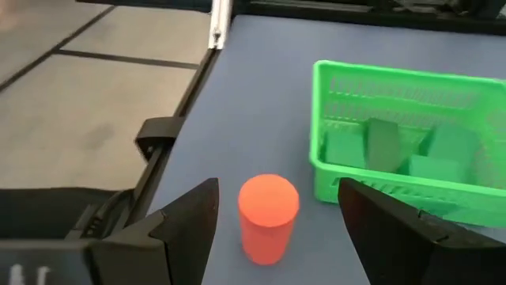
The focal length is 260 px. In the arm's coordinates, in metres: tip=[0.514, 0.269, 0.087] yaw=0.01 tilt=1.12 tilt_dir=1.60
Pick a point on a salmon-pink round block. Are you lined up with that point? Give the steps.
Salmon-pink round block: pixel (267, 215)
Spot straight below the gripper: (277, 208)
Offset right in the image ≈ -0.004 m
Offset up in the image ≈ -0.004 m
Image right, in the arm's axes = (cos(yaw), sin(yaw)) = (cos(0.01), sin(0.01)) = (1.000, 0.010)
Image up, in the arm's axes = (-sin(yaw), cos(yaw)) = (-0.010, 1.000)
Move = offset right × image right + offset up × image up = -0.004 × (1.000, 0.010) + (-0.004) × (-0.010, 1.000) = (-0.004, -0.004) m
Target = tip + move = (0.514, 0.269) + (-0.004, -0.004) = (0.510, 0.265) m
Distance to move = √((-0.004)² + (-0.004)²) = 0.006 m
Lined up (within 0.02 m)? 0.006 < 0.02, so yes
